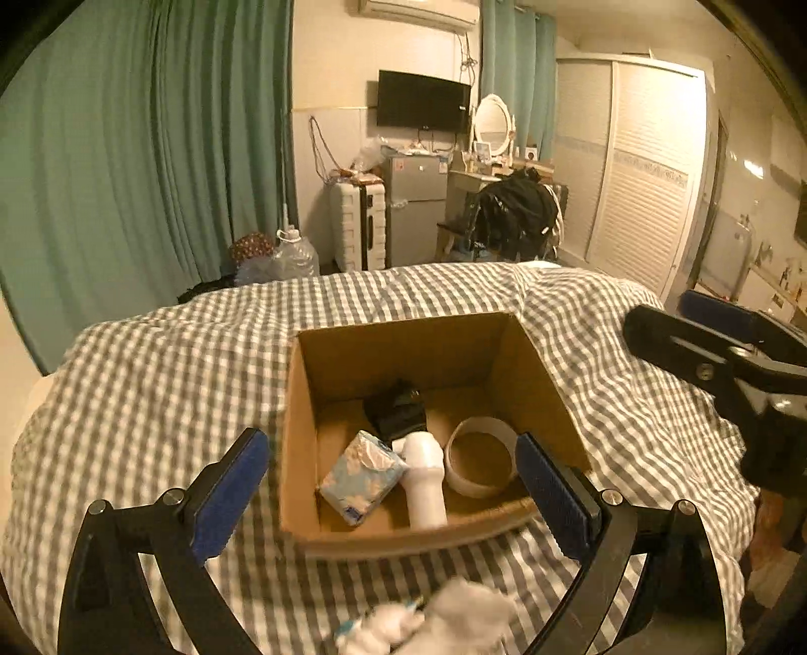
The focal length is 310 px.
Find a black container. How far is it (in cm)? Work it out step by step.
Location: (396, 411)
Edge pixels: (369, 423), (422, 401)
Size in the image = sqrt((422 - 369)^2 + (423 - 401)^2) = 57 px
Physical size ≈ 5.6 cm
Depth = focal length * physical size / size in the image = 310 * 5.6 / 57 = 30.5 cm
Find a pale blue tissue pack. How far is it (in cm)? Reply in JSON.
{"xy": [361, 476], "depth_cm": 24.5}
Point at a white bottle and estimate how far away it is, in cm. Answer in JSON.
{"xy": [426, 480], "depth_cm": 25.4}
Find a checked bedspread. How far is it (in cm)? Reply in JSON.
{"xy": [151, 378], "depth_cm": 26.5}
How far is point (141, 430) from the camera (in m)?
0.234
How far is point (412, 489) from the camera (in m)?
0.253
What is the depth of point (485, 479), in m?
0.279
